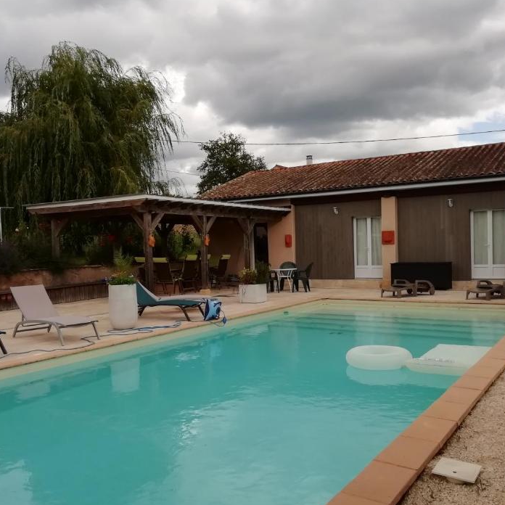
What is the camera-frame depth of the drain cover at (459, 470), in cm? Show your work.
Opposite edges: (433, 465), (479, 476)
True size parallel to the image plane ≈ 28.4 cm
Apparent size = √((479 − 433)² + (476 − 465)²) = 47 px
Focal length ≈ 530 px
Depth = focal length × true size / apparent size = 530 × 28.4 / 47 = 320.3 cm
